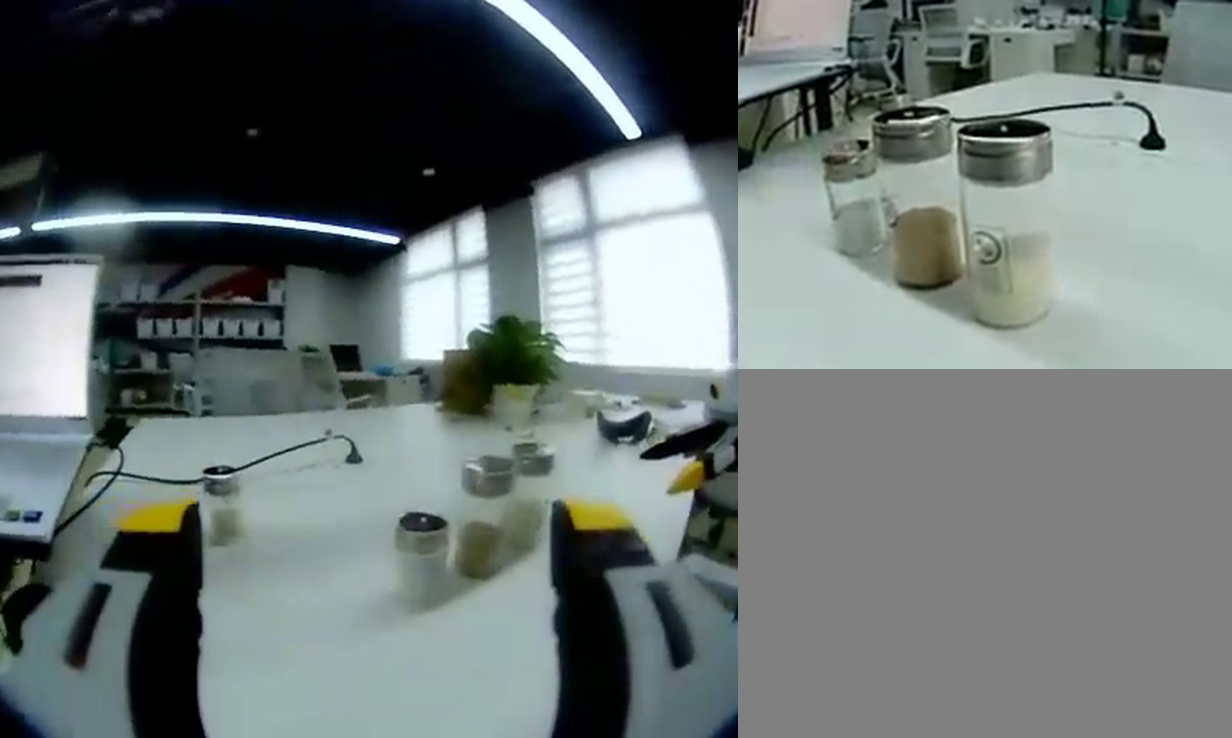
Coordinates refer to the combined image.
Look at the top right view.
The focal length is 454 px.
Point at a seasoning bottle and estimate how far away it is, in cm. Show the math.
Location: (1007, 221)
Edges: (967, 222), (1048, 222)
Apparent size = 1048 − 967 = 81 px
True size ≈ 4.8 cm
Distance from the camera = focal length × true size / apparent size = 454 × 4.8 / 81 = 26.9 cm
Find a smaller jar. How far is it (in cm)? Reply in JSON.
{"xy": [858, 198], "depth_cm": 34.9}
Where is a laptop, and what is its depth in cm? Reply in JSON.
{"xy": [798, 3], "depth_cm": 70.0}
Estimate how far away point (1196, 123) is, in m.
0.796
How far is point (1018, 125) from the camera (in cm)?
26.9
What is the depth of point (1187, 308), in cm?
30.0
